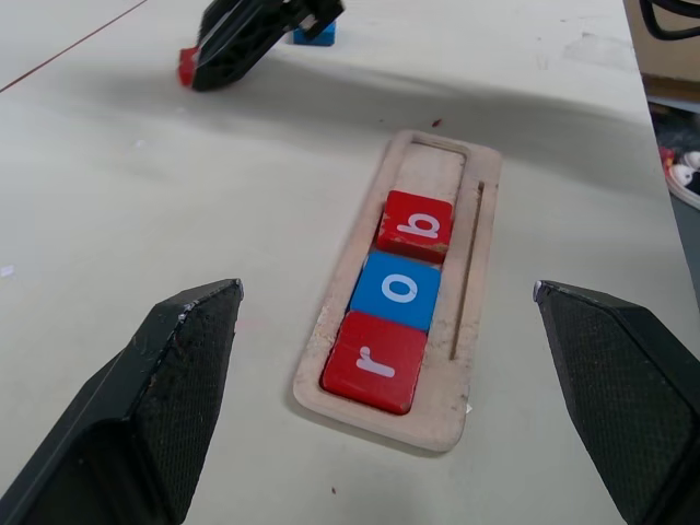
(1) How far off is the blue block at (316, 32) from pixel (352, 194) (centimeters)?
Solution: ~11.1 centimeters
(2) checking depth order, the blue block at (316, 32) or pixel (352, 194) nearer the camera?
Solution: Pixel (352, 194)
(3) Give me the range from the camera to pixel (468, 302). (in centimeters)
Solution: ~16.5 centimeters
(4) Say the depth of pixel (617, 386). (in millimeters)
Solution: ~71 millimeters
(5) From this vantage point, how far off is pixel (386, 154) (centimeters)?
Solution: ~22.2 centimeters
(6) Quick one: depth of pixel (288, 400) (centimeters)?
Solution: ~14.2 centimeters
